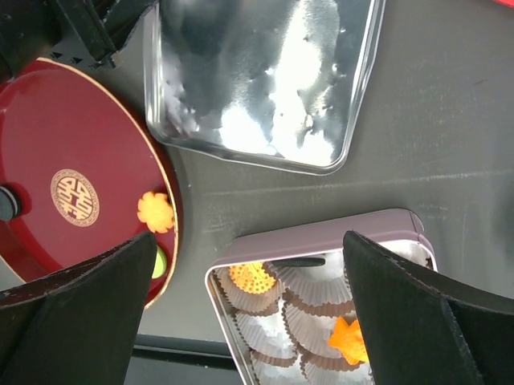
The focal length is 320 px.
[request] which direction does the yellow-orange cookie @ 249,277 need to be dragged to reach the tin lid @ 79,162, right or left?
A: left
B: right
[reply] A
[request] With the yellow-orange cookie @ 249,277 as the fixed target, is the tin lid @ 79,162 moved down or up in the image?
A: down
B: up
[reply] A
